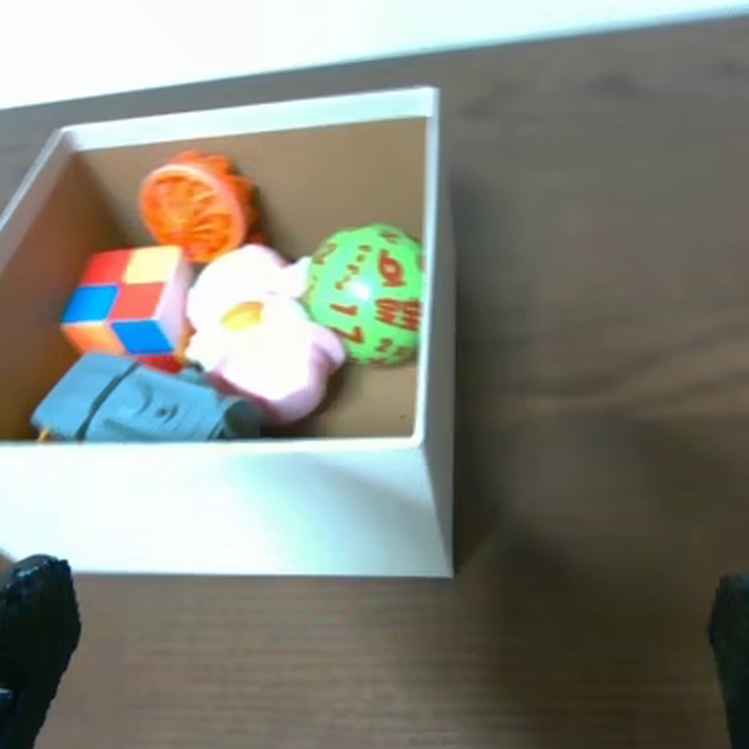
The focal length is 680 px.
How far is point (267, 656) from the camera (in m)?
0.256
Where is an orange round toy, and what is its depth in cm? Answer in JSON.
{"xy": [196, 198], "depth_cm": 31.6}
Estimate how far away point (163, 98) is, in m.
0.535
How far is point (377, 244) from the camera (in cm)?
29.3
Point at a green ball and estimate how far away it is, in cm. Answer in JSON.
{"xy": [367, 263], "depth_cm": 28.9}
